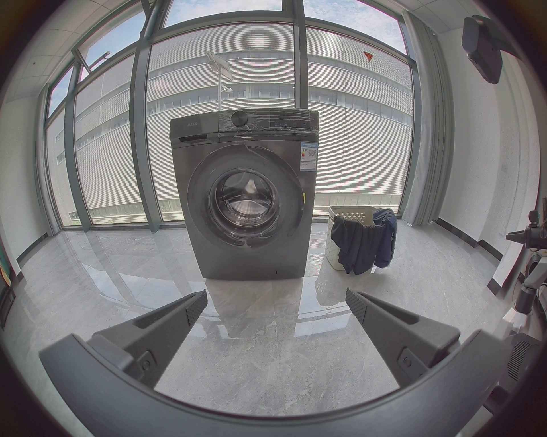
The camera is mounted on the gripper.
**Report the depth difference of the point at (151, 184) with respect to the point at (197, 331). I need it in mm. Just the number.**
716

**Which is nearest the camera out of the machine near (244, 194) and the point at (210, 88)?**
machine near (244, 194)

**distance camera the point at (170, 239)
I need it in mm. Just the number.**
1188

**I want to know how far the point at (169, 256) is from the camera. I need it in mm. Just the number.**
983

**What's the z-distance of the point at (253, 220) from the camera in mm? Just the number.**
655

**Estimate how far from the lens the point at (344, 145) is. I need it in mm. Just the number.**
1273

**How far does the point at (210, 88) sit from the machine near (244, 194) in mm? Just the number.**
1141

